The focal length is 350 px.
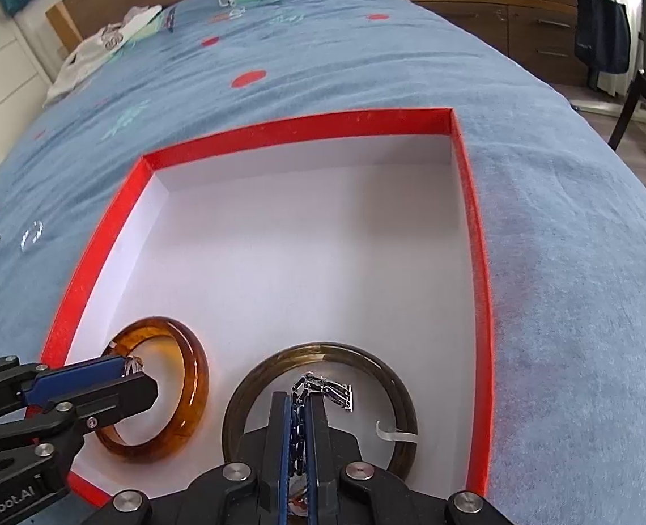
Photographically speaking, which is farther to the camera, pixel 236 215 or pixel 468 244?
pixel 236 215

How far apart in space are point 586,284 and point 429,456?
10.8cm

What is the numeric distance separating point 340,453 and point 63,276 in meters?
0.256

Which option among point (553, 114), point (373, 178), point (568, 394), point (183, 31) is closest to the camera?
point (568, 394)

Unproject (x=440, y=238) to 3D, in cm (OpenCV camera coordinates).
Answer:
(5.5, -1.2, 15.8)

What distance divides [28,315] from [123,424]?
15.8cm

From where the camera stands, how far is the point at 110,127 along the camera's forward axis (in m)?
0.421

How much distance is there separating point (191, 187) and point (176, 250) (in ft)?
0.177

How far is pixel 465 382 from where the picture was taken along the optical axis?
115 mm

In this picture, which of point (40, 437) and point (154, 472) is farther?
point (154, 472)

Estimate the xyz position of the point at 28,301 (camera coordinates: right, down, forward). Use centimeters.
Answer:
(-24.7, 2.3, 21.6)

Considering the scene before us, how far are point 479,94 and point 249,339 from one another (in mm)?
260

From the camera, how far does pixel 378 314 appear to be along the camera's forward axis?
14.5 cm

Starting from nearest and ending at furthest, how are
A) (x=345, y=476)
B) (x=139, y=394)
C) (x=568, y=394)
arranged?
(x=345, y=476), (x=568, y=394), (x=139, y=394)

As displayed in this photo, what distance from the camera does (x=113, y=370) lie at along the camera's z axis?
0.469 ft

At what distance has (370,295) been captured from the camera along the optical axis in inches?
5.96

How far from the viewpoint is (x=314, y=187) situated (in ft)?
0.661

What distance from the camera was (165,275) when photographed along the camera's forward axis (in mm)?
194

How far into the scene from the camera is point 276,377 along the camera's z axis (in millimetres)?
137

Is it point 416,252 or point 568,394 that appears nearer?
point 568,394

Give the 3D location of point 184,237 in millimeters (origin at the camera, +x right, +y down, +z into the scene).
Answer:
(-87, -18, 210)

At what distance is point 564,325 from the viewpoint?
0.395ft

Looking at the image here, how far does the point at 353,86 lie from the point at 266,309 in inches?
8.83
